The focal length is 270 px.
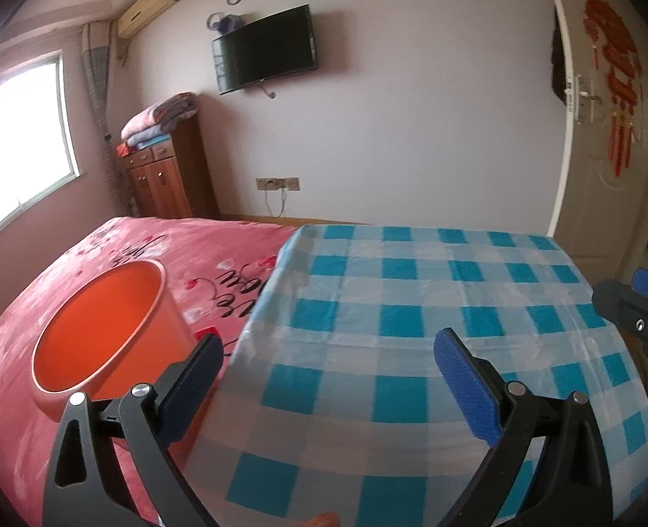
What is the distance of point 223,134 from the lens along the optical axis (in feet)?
5.454

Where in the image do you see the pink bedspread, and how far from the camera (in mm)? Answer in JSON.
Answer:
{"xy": [130, 254], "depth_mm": 797}

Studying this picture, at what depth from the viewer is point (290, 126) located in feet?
4.819

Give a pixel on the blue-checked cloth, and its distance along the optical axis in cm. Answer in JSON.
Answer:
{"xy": [417, 323], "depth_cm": 31.2}

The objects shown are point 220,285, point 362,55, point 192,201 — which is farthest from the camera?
point 192,201

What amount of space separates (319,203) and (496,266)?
1.432m

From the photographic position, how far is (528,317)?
0.285 m

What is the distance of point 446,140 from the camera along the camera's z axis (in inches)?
47.03

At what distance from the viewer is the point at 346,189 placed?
1.591 metres

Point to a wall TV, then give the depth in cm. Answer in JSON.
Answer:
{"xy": [265, 50], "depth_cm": 112.6}

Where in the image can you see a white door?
(606, 151)

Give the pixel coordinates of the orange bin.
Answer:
(104, 323)

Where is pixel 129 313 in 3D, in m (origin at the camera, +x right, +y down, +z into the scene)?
(-0.272, 0.071, 0.290)

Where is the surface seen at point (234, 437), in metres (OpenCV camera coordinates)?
(-0.088, 0.170, 0.206)

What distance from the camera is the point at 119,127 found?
67.84 inches

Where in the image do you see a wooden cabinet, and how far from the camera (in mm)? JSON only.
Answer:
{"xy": [168, 181], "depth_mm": 1716}

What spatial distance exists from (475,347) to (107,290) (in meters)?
0.480

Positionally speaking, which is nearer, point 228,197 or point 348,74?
point 348,74

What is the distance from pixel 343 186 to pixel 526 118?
1.189 metres

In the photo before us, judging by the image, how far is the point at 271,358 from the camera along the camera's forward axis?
0.287m

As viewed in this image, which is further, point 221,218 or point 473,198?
point 221,218

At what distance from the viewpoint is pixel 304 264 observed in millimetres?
434

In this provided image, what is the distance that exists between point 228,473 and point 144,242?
0.960m
